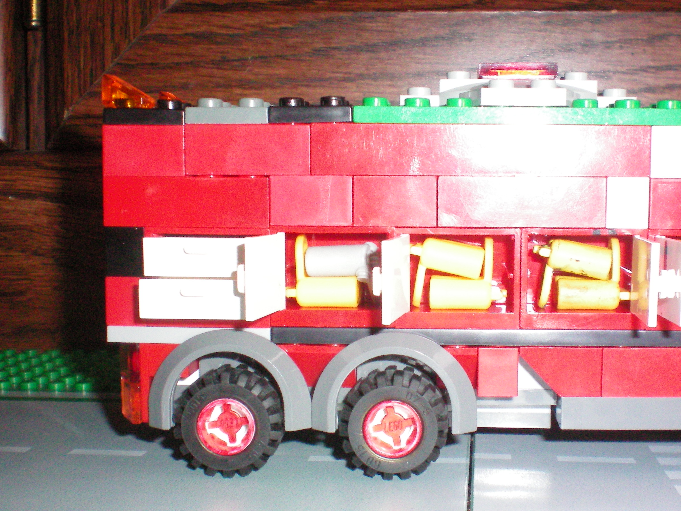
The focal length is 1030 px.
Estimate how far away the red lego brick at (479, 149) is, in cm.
19.6
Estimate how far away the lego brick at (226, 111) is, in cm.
20.6
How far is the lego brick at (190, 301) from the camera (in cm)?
19.5
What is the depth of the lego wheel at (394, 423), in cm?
20.6
